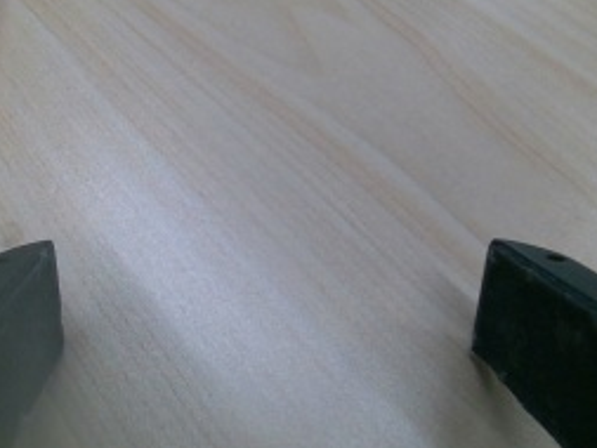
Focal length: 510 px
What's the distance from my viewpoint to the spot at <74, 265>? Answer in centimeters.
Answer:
approximately 10.5 centimetres
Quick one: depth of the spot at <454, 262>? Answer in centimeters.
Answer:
approximately 11.6 centimetres
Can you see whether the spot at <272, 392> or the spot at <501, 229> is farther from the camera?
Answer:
the spot at <501, 229>
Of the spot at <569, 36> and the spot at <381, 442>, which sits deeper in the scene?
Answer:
the spot at <569, 36>
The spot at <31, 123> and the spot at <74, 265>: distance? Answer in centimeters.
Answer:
approximately 4.3 centimetres
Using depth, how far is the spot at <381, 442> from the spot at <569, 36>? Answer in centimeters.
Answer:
approximately 12.5 centimetres
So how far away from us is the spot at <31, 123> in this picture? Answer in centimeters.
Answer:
approximately 12.3 centimetres
